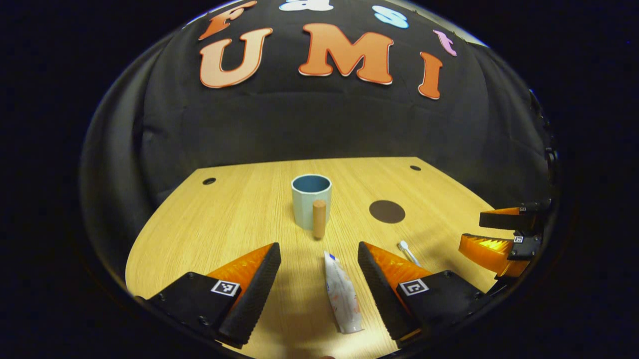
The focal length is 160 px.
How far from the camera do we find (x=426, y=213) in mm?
334

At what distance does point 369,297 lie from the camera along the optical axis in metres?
0.159

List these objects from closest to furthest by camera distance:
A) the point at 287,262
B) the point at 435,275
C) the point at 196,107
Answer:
the point at 435,275
the point at 287,262
the point at 196,107

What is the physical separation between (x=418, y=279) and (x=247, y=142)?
754 millimetres

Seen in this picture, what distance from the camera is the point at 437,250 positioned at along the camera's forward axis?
0.736ft

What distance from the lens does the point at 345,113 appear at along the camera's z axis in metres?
0.653

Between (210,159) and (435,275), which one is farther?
(210,159)

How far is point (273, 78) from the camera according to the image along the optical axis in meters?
0.519

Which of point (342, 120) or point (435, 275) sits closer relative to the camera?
point (435, 275)

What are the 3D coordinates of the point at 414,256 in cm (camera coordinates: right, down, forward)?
(17.6, 15.9, 22.4)

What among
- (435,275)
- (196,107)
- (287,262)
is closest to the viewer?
(435,275)

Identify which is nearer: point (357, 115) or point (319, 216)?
point (319, 216)

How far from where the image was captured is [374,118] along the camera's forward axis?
676mm

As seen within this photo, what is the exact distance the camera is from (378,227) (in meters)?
0.306

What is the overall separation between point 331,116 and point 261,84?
1.145ft

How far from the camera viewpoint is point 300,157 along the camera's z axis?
736 millimetres

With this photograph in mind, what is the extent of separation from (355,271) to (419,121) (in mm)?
766

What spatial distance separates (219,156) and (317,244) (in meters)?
0.676

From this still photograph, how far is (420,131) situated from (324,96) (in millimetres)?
495

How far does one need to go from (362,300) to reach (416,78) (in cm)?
89.1

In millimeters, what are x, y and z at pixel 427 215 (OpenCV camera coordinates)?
(272, 101, 327)

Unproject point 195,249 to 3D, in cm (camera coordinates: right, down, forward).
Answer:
(-25.1, 15.8, 22.0)

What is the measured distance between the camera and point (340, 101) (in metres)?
0.621
